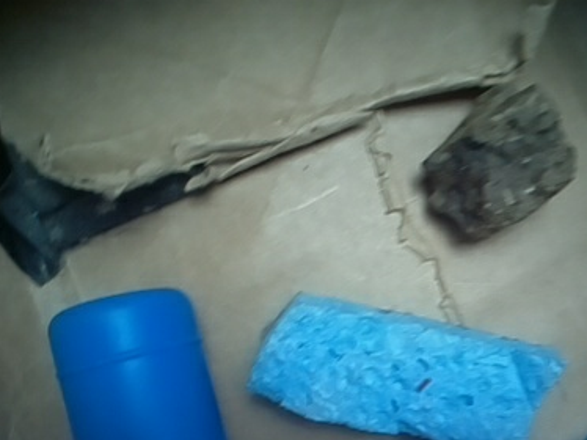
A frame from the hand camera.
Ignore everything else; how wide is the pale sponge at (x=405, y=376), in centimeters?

Maybe 2.8 centimeters.

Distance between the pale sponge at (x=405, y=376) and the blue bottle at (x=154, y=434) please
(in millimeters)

Roughly 57 millimeters in a straight line.

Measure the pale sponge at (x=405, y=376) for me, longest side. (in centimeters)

Somewhere around 6.6 centimeters.

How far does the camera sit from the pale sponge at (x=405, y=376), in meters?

That's 0.119 meters.

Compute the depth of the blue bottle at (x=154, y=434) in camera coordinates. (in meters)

That's 0.111 meters.

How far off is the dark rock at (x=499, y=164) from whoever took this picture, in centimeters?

12.2 centimeters, roughly.

